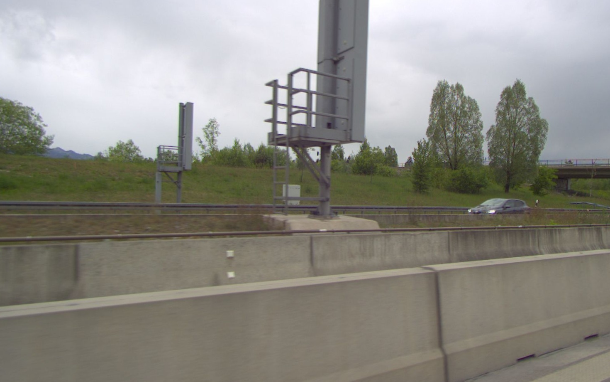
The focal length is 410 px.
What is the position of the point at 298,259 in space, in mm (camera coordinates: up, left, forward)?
(-1119, 110, 6985)

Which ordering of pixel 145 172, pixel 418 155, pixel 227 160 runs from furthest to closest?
pixel 227 160 → pixel 418 155 → pixel 145 172

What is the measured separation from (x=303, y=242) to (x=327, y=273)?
0.69 m

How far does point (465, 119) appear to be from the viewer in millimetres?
51486

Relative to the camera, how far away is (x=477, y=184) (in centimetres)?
4843

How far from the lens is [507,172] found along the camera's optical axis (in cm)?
5376

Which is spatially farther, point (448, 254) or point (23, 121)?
point (23, 121)

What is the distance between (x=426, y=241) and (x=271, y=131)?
3.90 meters

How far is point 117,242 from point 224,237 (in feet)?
5.36

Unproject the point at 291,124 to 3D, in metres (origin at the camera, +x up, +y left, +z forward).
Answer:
(1.16, 0.22, 7.46)

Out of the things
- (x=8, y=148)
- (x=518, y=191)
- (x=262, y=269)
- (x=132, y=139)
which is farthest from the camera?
(x=518, y=191)

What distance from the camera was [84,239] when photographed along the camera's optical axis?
5.52m

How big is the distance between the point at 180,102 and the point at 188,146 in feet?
7.32

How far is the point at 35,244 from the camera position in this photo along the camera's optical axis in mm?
5344

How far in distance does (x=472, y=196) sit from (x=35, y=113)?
42417 millimetres

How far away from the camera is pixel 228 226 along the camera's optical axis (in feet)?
24.1

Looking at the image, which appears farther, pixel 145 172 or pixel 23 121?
pixel 23 121

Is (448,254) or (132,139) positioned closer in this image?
(448,254)

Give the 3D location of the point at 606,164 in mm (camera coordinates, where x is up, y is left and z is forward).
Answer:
(4680, -55658, 72123)

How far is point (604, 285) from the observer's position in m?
4.70

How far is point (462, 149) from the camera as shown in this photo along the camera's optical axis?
50716 millimetres

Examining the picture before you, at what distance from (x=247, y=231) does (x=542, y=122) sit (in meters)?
55.2

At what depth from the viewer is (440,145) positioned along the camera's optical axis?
51613 mm
